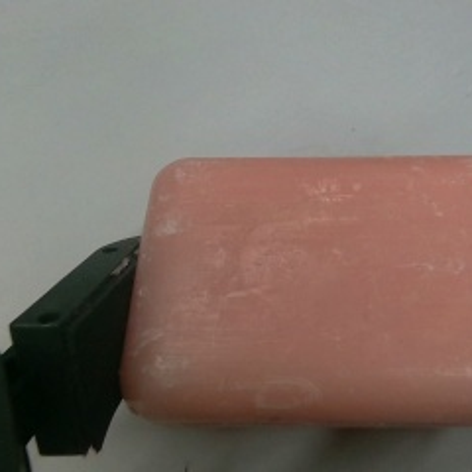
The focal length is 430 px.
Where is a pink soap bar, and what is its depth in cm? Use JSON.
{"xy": [339, 301], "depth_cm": 7.2}
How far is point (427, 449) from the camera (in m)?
0.099
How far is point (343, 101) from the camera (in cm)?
14.7
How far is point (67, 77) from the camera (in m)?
0.151
